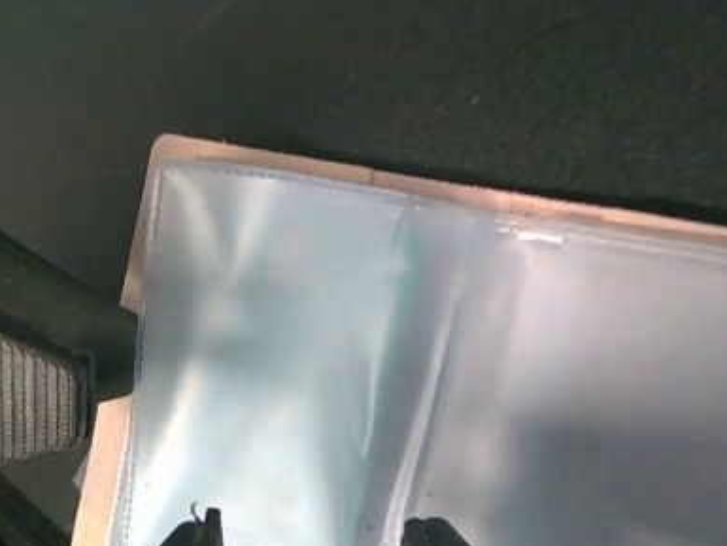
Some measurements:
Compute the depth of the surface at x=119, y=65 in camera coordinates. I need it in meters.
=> 0.184 m
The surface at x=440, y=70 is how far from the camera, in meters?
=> 0.131 m
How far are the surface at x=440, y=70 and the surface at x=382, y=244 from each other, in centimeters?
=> 3.3 cm
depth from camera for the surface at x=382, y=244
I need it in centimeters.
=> 12.2 cm
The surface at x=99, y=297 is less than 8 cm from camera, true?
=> no
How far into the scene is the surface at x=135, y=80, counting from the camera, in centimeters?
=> 18.0 cm
